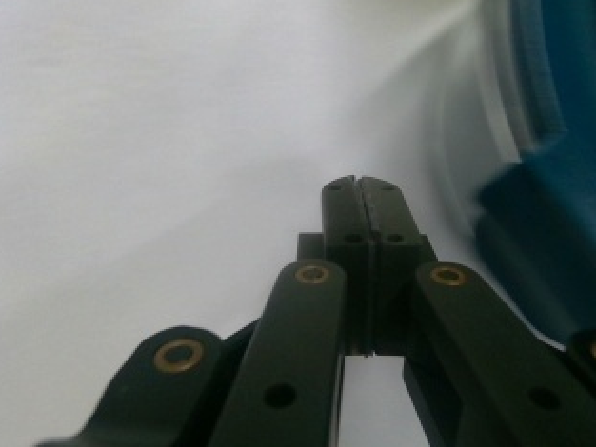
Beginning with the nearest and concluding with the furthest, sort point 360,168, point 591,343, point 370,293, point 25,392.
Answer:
point 591,343 < point 370,293 < point 25,392 < point 360,168

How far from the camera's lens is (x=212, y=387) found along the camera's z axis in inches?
2.28

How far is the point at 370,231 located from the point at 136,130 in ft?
0.249

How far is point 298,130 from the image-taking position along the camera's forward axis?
0.428 ft

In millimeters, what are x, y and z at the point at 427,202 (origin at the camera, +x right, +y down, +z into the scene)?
(43, -7, 134)

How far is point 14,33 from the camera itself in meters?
0.121

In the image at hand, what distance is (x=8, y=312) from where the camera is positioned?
4.24 inches

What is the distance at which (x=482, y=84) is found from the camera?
14.6 centimetres

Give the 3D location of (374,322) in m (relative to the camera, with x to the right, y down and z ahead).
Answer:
(0.016, 0.021, 0.087)

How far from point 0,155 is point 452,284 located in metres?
0.118

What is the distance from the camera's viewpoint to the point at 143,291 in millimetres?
114

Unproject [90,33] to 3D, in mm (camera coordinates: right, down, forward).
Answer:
(-60, -56, 125)

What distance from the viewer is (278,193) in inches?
4.95

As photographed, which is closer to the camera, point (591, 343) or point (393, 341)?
point (591, 343)

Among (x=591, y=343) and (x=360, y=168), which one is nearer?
(x=591, y=343)

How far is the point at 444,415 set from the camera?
6.7 centimetres

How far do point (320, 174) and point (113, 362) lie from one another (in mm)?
77

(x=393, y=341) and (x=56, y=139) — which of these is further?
(x=56, y=139)

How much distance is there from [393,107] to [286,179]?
4.6cm

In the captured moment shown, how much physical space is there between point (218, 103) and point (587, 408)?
0.381ft

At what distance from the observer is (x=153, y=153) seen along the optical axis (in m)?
0.121

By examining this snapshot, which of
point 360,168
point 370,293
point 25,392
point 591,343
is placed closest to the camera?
point 591,343

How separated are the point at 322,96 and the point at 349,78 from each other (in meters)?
0.012
